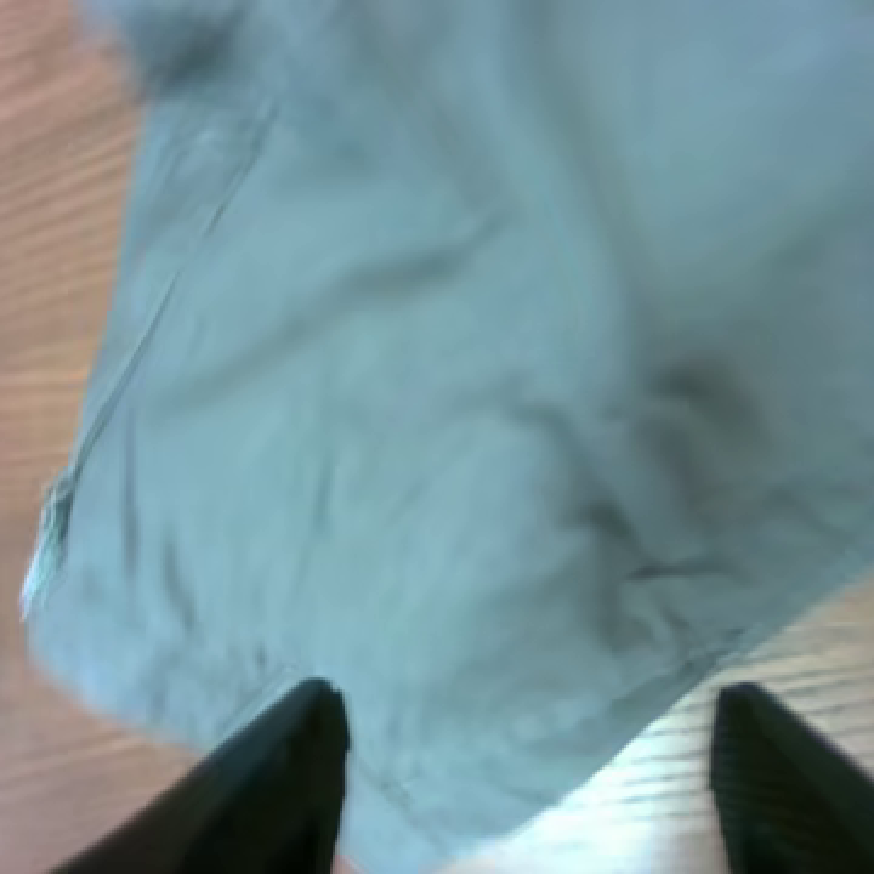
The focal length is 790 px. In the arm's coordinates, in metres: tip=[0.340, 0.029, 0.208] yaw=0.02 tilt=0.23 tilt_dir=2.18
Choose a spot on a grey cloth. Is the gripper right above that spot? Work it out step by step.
Grey cloth: pixel (627, 287)
Where the gripper would land: (603, 393)
Offset right in the image: about 0.008 m
Offset up in the image: about 0.040 m
Image right, in the arm's axes = (cos(yaw), sin(yaw)) = (cos(0.02), sin(0.02)) = (1.000, 0.020)
Image up, in the arm's axes = (-sin(yaw), cos(yaw)) = (-0.020, 1.000)
Move = offset right * image right + offset up * image up = 0.008 * (1.000, 0.020) + 0.040 * (-0.020, 1.000) = (0.007, 0.040) m
Goal = tip + move = (0.340, 0.029) + (0.007, 0.040) = (0.347, 0.069) m
Length of the move = sqrt(0.007^2 + 0.040^2) = 0.041 m
Lined up (within 0.02 m)? 0.041 >= 0.02, so no
